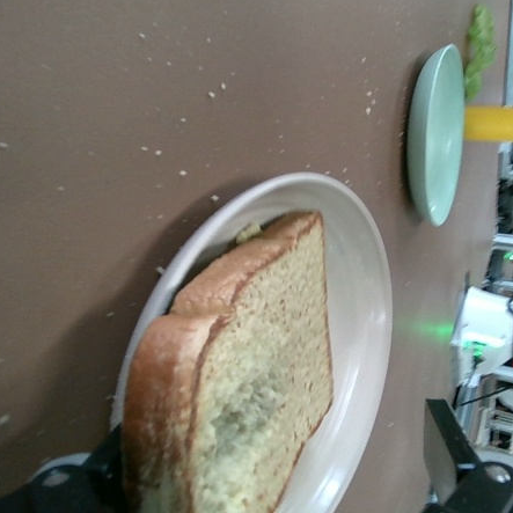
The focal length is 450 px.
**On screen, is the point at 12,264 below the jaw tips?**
No.

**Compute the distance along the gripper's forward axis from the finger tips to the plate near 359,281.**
122mm.

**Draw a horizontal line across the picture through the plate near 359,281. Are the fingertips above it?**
No.

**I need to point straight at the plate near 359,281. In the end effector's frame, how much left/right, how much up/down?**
Right by 33mm / up by 25mm.

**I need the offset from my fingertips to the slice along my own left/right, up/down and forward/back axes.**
Left by 17mm / up by 20mm / back by 34mm.

